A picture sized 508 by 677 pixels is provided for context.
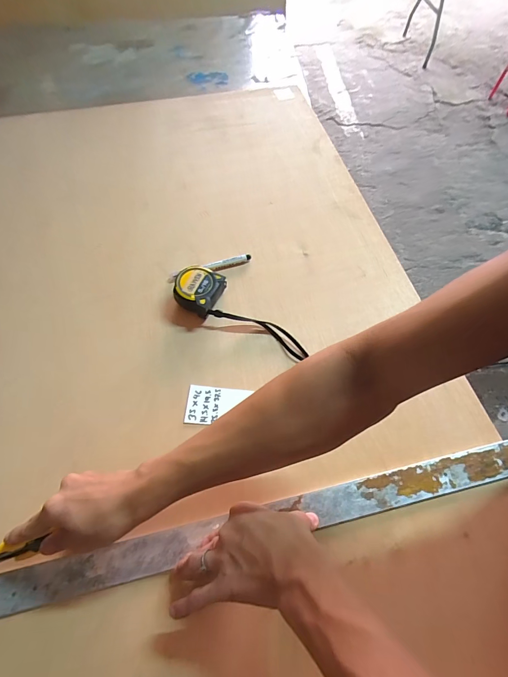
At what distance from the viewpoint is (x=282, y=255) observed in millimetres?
564

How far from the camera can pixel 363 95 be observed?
2.28 metres

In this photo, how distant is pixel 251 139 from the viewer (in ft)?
2.37

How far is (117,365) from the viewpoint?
45.4cm

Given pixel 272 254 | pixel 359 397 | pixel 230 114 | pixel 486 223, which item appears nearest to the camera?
pixel 359 397

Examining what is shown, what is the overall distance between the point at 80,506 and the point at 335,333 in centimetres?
37.8

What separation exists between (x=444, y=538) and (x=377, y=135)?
2.36 metres

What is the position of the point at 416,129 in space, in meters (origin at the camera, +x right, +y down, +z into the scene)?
(1.063, -1.363, 2.133)

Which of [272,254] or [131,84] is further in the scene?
[131,84]

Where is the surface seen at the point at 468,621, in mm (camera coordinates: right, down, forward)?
(214, 282, 326)

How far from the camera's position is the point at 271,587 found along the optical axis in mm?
255

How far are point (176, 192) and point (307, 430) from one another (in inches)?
21.06

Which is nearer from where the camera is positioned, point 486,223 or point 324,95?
point 486,223

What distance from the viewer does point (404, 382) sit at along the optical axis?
24.8cm

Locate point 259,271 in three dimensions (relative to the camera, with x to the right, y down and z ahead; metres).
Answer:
(0.009, -0.111, 0.545)

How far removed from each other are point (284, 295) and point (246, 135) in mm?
439

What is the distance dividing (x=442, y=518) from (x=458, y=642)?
10.7cm

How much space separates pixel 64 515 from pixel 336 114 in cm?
260.2

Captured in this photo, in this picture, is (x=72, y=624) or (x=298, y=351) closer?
(x=72, y=624)

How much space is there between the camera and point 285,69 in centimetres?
86.8

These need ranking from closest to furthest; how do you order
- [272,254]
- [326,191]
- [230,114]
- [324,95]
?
[272,254]
[326,191]
[230,114]
[324,95]

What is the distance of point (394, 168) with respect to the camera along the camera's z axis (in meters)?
1.92

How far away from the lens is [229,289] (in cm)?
52.2
